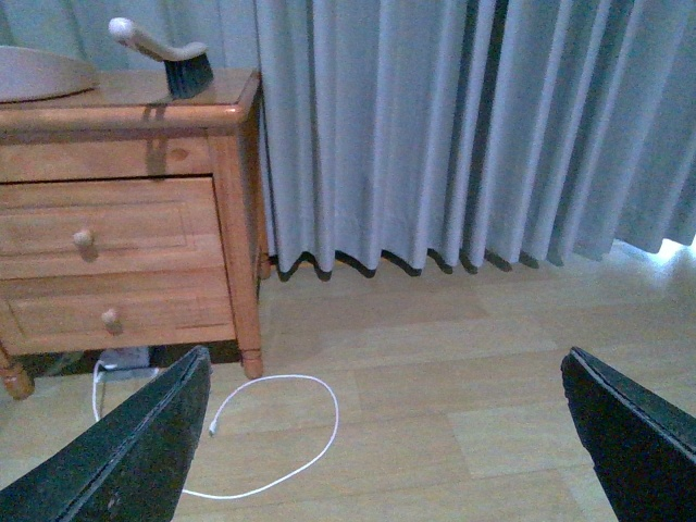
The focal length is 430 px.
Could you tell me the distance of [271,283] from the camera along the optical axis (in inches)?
46.04

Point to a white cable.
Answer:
[336,411]

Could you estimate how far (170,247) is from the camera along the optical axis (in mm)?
652

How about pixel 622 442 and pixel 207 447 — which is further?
pixel 207 447

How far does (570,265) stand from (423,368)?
24.12 inches

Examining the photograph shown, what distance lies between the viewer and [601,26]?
0.86 meters

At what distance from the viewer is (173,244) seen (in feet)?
2.13

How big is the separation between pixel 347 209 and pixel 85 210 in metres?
0.58

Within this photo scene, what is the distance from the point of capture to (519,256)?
3.685 feet

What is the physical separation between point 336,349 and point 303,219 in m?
0.33

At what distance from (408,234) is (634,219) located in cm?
64.6

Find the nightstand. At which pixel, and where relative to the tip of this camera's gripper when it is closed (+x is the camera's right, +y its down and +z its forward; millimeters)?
(121,233), offset (-339, -71, 529)

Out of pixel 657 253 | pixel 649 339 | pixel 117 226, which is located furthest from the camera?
pixel 657 253

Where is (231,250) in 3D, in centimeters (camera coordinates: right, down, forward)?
(-17.9, -2.4, 66.4)

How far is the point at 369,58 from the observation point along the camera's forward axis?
2.933 feet

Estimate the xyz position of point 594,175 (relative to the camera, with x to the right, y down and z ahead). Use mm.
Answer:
(619, -229, 1080)

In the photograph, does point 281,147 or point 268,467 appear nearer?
point 268,467

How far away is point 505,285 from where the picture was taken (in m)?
1.14

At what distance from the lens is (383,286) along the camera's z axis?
115.1cm
